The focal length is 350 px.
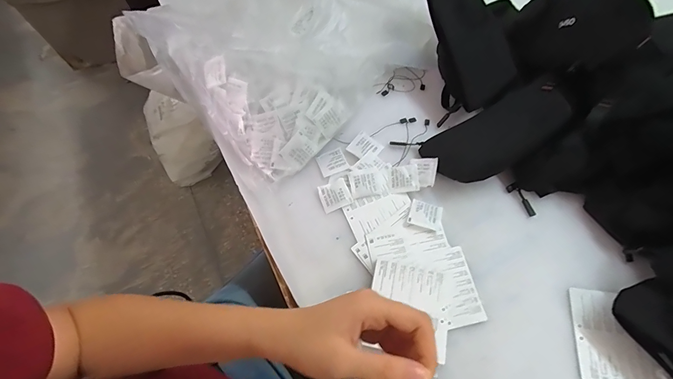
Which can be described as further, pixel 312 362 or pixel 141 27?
pixel 141 27

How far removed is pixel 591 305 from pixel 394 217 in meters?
0.25

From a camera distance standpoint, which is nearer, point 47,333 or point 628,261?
point 47,333

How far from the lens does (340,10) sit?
461 mm

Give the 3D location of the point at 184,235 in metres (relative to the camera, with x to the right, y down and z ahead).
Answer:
(-0.548, 0.164, 1.280)

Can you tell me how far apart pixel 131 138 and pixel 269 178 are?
1287mm

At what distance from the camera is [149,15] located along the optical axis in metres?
0.58

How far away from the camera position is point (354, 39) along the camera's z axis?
0.47 m

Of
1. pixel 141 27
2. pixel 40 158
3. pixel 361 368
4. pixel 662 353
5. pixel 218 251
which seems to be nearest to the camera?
pixel 361 368

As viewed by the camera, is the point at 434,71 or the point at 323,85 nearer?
the point at 323,85

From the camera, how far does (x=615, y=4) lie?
16.67 inches

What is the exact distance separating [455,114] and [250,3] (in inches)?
14.51

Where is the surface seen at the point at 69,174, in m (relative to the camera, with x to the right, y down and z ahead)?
(-1.144, -0.063, 1.518)

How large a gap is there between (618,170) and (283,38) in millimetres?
465

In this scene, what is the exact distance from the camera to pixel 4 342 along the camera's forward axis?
0.23 m

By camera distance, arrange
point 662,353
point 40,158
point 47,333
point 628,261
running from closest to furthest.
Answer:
point 47,333
point 662,353
point 628,261
point 40,158

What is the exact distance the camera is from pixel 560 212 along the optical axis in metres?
0.47

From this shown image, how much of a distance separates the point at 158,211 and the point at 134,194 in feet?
0.55

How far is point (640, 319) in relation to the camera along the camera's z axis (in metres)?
0.37

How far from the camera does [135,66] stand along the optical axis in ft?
3.41

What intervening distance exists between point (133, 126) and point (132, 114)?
6.4 centimetres

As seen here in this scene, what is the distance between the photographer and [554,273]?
0.44 metres

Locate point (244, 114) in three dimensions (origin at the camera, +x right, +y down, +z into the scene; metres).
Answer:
(-0.127, -0.104, 0.489)
